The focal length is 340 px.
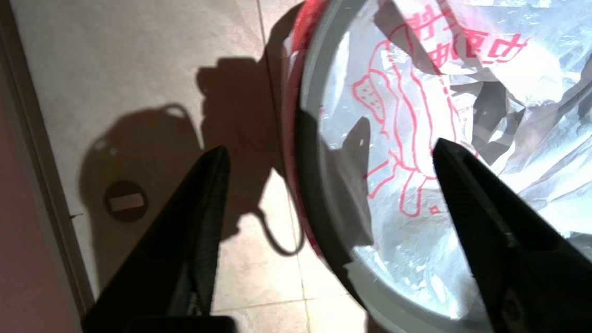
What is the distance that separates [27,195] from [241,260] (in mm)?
297

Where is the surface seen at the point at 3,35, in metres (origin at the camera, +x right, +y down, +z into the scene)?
(-0.388, -0.174, 0.458)

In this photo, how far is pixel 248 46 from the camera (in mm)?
462

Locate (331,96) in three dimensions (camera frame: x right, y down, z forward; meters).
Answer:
(0.022, -0.044, 0.216)

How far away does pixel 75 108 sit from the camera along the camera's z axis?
470 mm

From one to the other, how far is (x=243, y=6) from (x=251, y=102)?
0.129m

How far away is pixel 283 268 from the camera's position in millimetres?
490

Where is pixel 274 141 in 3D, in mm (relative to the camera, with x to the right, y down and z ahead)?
(-30, -34, 474)

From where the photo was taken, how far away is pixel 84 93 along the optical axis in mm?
469

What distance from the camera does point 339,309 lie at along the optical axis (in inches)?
19.54

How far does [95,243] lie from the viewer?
1.606ft

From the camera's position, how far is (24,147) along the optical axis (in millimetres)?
455

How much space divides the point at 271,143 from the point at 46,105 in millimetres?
313

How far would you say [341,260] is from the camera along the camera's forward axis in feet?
0.665

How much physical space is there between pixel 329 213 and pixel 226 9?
36.8cm

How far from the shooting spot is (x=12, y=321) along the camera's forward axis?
0.423 meters

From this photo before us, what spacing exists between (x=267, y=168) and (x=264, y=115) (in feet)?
0.235

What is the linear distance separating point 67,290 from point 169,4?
16.74 inches
